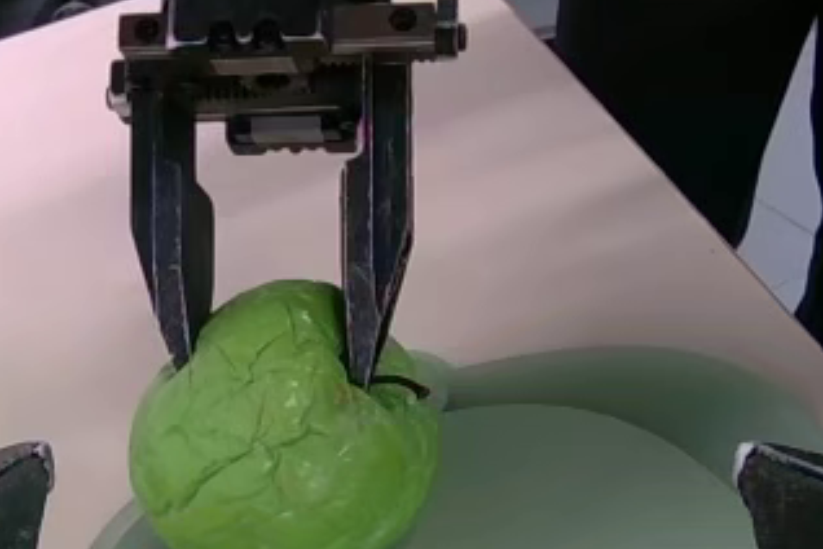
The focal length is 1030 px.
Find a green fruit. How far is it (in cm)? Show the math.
Location: (275, 475)
Edge pixels: (165, 543), (355, 386)
Apparent size = √((355 − 165)² + (543 − 386)²) = 246 px
True size ≈ 5.8 cm
Depth = focal length × true size / apparent size = 1030 × 5.8 / 246 = 24.3 cm
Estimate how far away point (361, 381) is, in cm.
23.6
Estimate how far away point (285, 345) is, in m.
0.236
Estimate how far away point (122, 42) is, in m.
0.225
